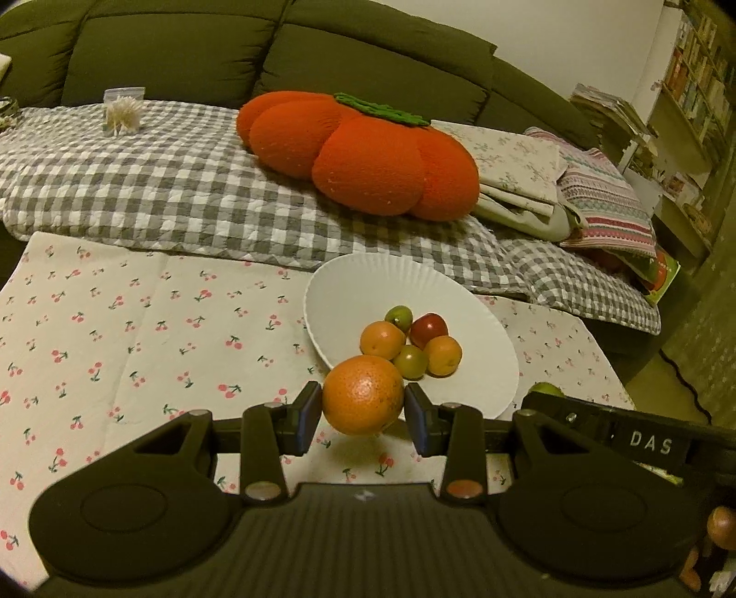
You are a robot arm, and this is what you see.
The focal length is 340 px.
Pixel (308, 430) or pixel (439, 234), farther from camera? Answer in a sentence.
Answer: Pixel (439, 234) is farther.
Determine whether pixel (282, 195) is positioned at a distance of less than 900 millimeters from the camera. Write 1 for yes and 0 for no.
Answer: 1
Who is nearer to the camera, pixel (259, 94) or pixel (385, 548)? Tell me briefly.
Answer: Pixel (385, 548).
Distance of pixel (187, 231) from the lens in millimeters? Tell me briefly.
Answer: About 313 millimeters.
